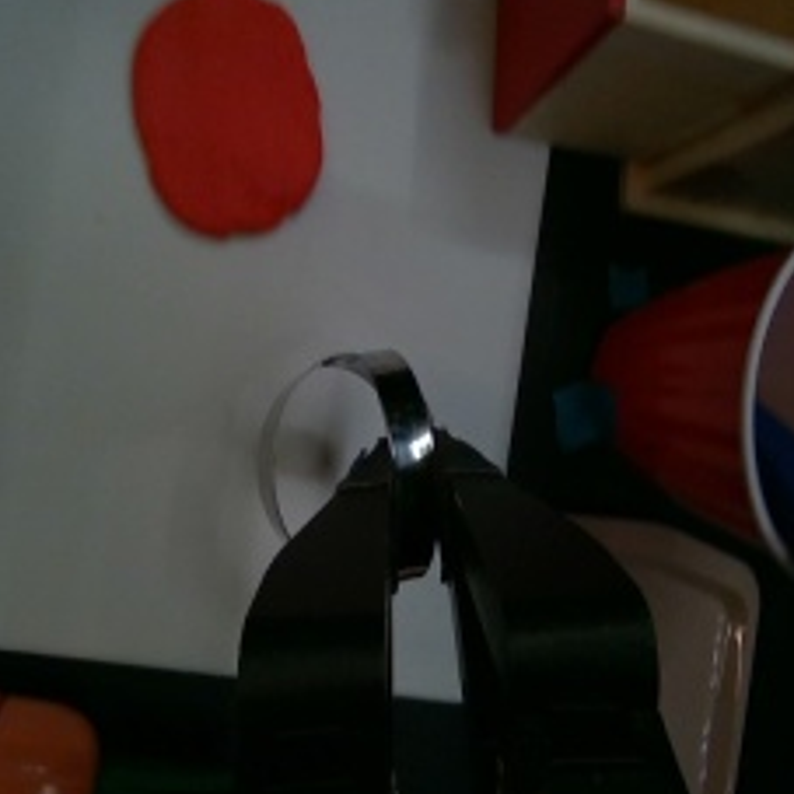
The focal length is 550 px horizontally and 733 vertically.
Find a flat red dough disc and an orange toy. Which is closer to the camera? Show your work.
Flat red dough disc: pixel (229, 110), depth ≈ 21.7 cm
Orange toy: pixel (8, 764), depth ≈ 19.2 cm
Comparison: 19.2 < 21.7
Answer: orange toy
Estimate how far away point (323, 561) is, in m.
0.086
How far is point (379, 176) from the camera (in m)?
0.237
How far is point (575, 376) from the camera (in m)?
0.271
